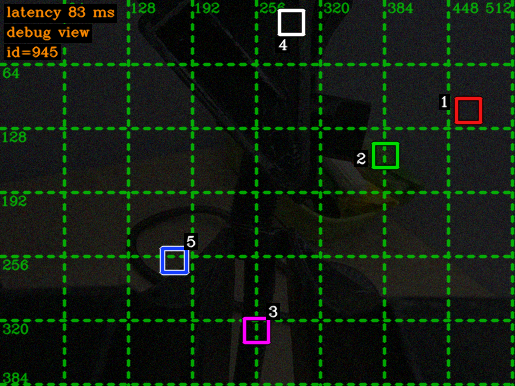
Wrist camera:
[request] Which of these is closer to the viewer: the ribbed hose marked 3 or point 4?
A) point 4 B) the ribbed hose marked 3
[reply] A
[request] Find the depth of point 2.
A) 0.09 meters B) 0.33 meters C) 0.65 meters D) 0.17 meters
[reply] C
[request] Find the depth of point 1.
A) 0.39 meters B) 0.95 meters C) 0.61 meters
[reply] C
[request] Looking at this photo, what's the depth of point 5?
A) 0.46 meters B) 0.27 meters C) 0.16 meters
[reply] A
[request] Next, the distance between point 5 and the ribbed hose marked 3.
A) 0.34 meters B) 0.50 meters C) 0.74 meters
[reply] A
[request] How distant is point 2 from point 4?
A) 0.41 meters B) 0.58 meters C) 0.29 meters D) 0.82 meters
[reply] B
